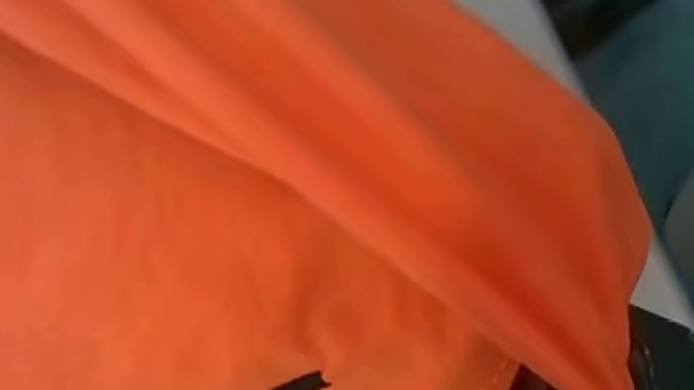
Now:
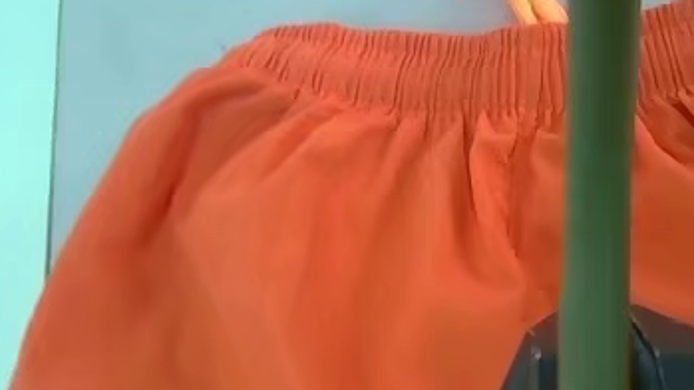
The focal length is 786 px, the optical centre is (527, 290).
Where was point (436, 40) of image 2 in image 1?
out of view
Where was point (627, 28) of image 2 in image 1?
moved
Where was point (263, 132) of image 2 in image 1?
out of view
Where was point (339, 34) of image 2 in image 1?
out of view
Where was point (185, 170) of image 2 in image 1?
out of view
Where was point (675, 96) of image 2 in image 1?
out of view
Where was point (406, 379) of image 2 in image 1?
out of view
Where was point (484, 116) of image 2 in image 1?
out of view
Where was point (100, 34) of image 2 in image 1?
out of view
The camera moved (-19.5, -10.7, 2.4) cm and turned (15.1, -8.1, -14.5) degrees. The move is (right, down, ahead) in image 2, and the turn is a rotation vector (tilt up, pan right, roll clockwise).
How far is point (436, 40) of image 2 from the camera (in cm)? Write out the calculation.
Match in image 1: out of view, so can't triangulate
Depth by eye: about 24.5 cm
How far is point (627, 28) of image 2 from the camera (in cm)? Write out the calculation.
Match in image 1: it moved, so can't triangulate
Depth by eye: about 6.9 cm
